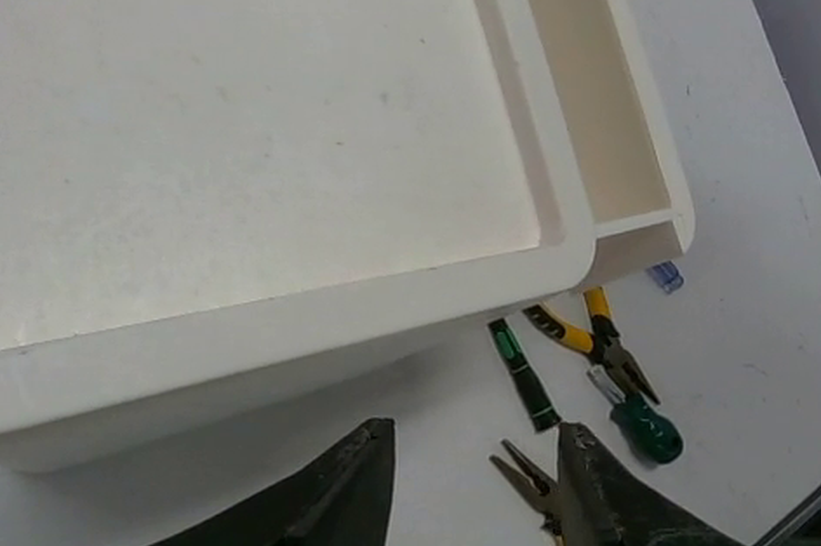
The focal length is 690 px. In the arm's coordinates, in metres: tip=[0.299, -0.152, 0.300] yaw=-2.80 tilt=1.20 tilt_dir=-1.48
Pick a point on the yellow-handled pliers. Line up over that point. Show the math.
Yellow-handled pliers: at (599, 343)
Where the gripper would land: (392, 454)
Offset right in the image: about 0.267 m
Offset up in the image: about 0.122 m
Image right, in the arm's axes = (cos(yaw), sin(yaw)) = (cos(-2.80), sin(-2.80)) = (-0.942, -0.335)
Image up, in the arm's axes = (-sin(yaw), cos(yaw)) = (0.335, -0.942)
Move = offset right * image right + offset up * image up = 0.267 * (-0.942, -0.335) + 0.122 * (0.335, -0.942) = (-0.211, -0.204) m
Goal = tip + move = (0.299, -0.152) + (-0.211, -0.204) = (0.088, -0.356) m
Distance to move = sqrt((-0.211)^2 + (-0.204)^2) = 0.293 m
Lined up already (within 0.02 m)? 0.293 >= 0.02, so no
